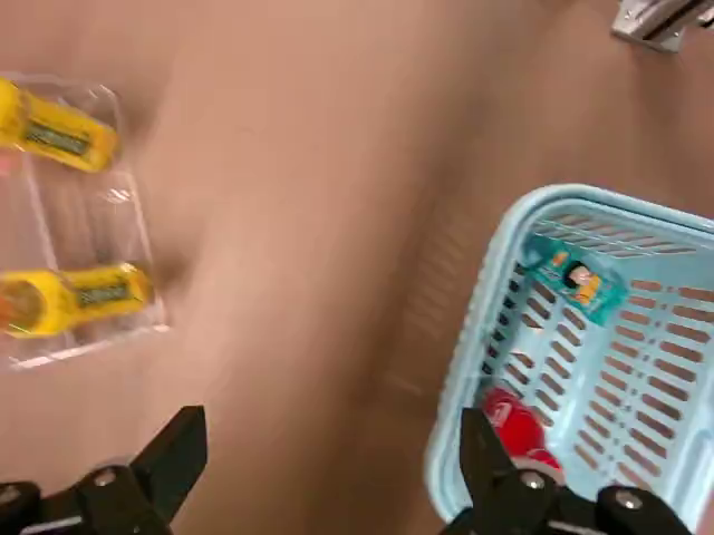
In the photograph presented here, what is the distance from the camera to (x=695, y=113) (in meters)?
0.521

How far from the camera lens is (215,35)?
53.9 centimetres

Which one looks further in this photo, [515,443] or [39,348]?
[39,348]

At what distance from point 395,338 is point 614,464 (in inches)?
10.80

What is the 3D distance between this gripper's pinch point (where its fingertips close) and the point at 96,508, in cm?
8.3

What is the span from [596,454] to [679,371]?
13.7 cm

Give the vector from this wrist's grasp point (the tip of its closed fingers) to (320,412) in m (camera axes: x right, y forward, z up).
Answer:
(-0.041, 0.407, -0.131)

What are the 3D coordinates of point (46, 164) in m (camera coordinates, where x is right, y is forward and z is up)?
(-0.402, 0.552, 0.141)

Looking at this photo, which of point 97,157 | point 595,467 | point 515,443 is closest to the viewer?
point 515,443

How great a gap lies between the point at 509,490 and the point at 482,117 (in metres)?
0.515

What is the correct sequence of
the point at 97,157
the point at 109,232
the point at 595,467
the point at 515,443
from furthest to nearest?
the point at 109,232
the point at 97,157
the point at 595,467
the point at 515,443

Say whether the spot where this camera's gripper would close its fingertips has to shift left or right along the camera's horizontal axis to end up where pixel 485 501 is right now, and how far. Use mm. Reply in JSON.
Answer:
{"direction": "right", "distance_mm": 35}

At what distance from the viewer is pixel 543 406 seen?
1.799ft

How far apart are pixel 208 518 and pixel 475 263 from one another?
492 mm

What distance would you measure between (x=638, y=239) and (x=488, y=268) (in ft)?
0.536

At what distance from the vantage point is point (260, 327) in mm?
560

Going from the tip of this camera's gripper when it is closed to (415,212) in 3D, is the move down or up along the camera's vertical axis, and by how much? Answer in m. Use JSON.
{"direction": "up", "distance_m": 0.128}

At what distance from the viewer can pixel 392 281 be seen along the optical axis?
54.9 cm

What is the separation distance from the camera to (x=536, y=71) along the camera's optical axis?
52.6 cm

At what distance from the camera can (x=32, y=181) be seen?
21.90 inches

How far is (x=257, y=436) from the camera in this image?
1.866 ft

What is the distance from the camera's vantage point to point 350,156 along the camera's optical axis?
21.33 inches

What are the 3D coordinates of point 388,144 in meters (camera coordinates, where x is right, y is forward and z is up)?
(0.037, 0.539, 0.161)

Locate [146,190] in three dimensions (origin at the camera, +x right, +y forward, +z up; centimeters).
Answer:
(-27.3, 55.5, 10.8)

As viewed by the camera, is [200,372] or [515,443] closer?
[515,443]

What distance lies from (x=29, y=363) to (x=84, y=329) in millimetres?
92

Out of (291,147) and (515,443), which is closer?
(515,443)
